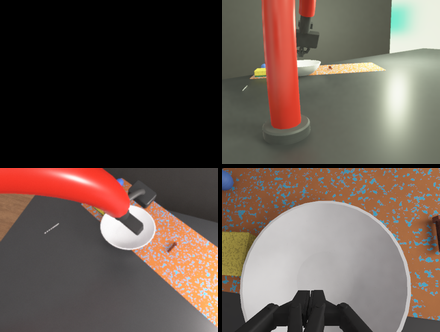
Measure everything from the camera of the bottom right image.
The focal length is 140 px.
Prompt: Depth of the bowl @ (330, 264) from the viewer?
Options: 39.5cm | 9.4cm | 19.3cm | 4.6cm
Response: 19.3cm

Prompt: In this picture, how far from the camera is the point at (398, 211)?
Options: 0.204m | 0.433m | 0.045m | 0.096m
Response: 0.204m

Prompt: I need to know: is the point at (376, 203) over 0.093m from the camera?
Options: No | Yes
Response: Yes

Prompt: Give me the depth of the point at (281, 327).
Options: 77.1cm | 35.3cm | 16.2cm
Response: 16.2cm

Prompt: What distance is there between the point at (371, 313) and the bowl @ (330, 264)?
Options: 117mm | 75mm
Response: 75mm

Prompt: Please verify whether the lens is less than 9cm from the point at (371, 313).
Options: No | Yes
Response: No

